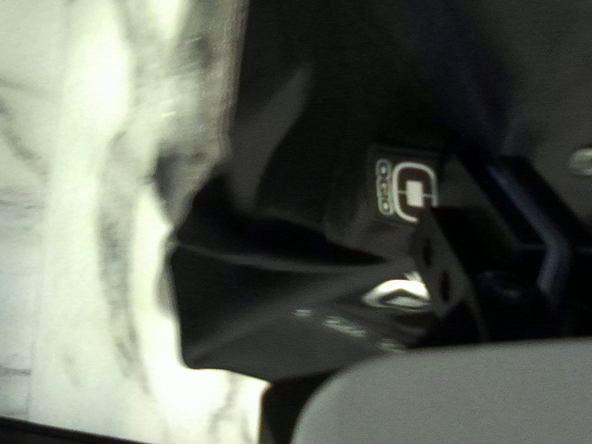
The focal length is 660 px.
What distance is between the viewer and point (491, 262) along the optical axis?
12.7 centimetres

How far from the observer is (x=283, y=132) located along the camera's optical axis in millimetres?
247

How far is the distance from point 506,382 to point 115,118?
0.209m

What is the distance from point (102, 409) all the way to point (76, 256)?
0.100 m

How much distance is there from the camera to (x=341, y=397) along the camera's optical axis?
75mm

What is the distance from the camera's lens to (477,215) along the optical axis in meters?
0.137

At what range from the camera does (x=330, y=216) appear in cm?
25.7

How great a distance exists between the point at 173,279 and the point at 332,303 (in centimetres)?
6.9

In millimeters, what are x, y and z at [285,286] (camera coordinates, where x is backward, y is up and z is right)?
(-269, -26, -5)

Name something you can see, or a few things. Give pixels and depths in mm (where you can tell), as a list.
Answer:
- small label (406, 190)
- shirt (280, 291): 269 mm

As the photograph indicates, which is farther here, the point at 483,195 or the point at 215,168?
the point at 215,168

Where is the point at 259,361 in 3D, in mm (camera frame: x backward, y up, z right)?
(-310, -65, -17)

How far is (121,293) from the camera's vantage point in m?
0.303

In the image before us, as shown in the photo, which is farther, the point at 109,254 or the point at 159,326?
the point at 159,326

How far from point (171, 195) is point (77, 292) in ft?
0.234

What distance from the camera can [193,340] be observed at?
0.281m

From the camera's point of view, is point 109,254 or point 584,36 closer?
point 584,36

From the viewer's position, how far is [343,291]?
271 mm
